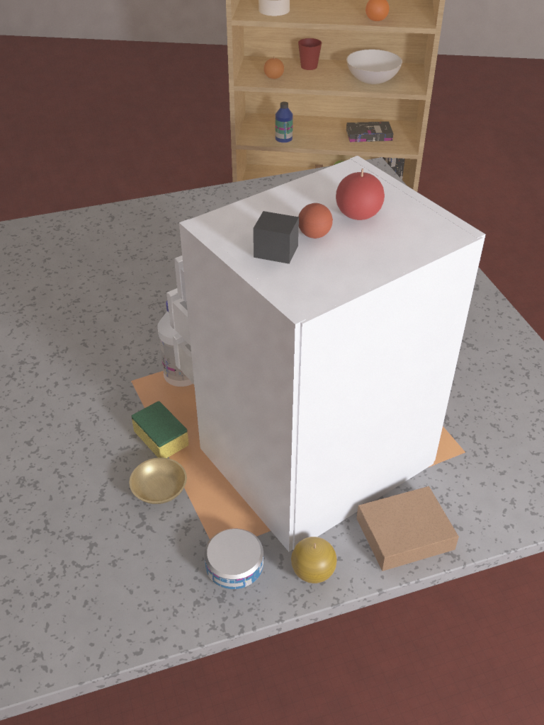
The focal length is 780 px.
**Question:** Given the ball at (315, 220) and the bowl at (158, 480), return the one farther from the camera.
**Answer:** The bowl

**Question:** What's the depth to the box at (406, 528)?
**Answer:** 1.15 m

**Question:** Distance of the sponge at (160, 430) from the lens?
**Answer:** 1.28 m

